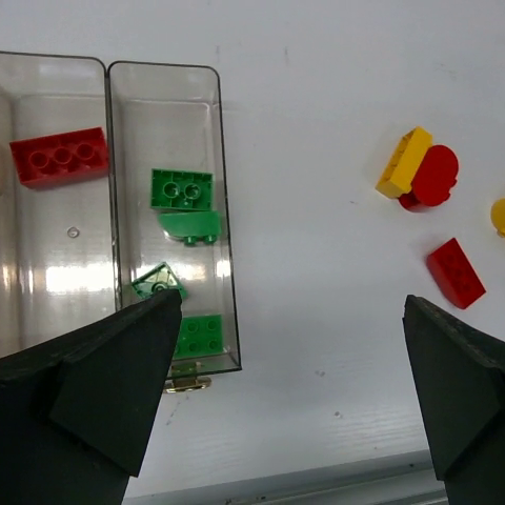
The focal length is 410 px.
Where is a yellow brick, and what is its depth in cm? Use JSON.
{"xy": [405, 162], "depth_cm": 37.8}
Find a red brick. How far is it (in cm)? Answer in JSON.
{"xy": [60, 157], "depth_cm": 30.9}
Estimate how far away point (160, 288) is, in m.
0.324
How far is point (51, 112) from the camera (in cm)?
32.7
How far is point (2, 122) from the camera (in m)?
0.313
